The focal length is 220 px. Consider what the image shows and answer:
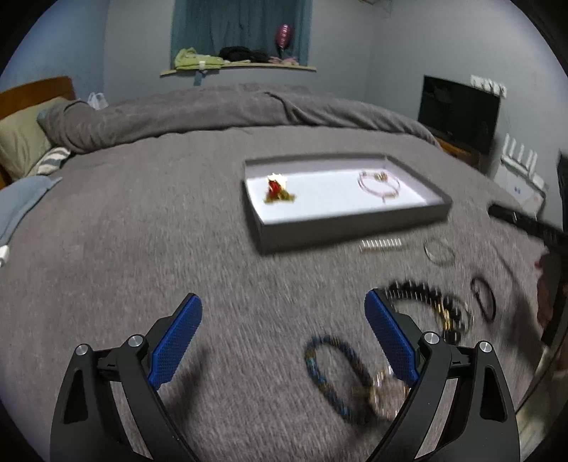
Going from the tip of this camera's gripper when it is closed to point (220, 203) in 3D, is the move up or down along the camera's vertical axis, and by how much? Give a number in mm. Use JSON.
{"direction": "up", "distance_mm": 80}

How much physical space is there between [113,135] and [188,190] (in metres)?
0.63

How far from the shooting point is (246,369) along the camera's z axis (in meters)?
0.12

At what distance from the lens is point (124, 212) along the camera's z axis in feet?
0.89

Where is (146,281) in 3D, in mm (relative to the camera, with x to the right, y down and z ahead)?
(-135, 45, 181)

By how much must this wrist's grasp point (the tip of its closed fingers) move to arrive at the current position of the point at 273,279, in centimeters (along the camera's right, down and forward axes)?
(-0.8, 0.5, 6.3)

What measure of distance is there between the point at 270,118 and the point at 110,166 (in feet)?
1.77

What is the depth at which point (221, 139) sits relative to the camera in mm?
562

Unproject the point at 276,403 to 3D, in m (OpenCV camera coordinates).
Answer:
(-0.005, 0.103, 0.105)

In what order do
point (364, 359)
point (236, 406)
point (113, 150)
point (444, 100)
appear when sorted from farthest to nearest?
point (444, 100)
point (113, 150)
point (364, 359)
point (236, 406)

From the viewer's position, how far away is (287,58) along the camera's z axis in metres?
1.88

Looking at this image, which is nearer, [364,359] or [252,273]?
[364,359]

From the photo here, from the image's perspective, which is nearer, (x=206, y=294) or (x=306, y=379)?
(x=306, y=379)

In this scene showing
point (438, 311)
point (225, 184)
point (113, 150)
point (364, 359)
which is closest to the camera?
point (364, 359)

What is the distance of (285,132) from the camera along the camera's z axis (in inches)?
24.45

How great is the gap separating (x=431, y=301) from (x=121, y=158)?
736 millimetres

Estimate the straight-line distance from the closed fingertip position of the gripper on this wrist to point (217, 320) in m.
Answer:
0.06

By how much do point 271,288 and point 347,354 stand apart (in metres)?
0.09

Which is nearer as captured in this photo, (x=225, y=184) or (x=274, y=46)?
(x=225, y=184)

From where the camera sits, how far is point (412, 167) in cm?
45.9

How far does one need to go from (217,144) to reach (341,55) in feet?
7.62

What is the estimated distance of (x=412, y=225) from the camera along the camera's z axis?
0.831 ft

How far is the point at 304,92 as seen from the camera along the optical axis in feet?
3.61

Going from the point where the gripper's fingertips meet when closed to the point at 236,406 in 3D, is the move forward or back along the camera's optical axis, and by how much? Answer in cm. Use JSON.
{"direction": "back", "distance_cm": 2.9}

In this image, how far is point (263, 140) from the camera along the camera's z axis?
55.2 centimetres

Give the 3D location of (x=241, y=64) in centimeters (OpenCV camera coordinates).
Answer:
(-41.7, -169.4, 166.3)

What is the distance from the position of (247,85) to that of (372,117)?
0.75 metres
